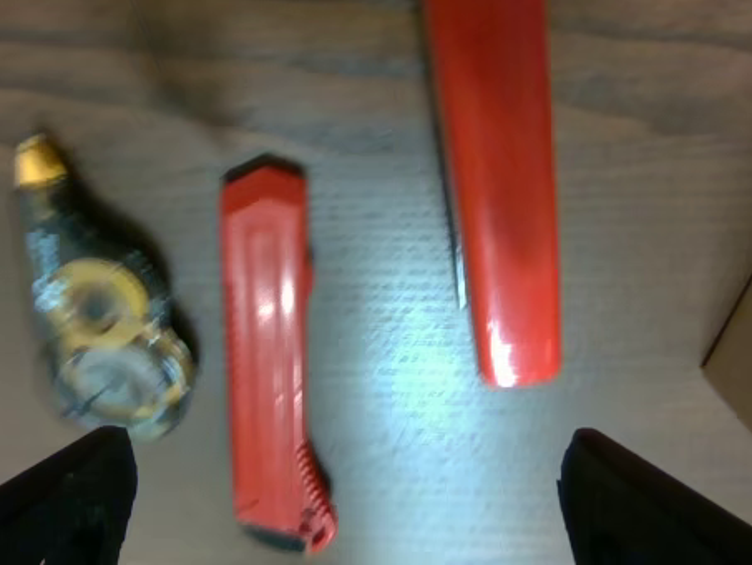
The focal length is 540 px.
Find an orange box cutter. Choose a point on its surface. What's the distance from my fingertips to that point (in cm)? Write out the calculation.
Where the fingertips would meet: pixel (336, 458), depth ≈ 9.5 cm
Orange box cutter: pixel (483, 0), depth ≈ 10.1 cm
Forward = object depth − fingertip depth = 10.1 − 9.5 = 0.6 cm
Right of the fingertips ≈ 2.8 cm
Down from the fingertips ≈ -8.4 cm
Distance = √(forward² + right² + down²) = √(0.6² + 2.8² + (-8.4)²) = 8.9 cm
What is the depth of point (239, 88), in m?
0.138
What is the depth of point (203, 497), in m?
0.211
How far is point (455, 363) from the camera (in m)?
0.179
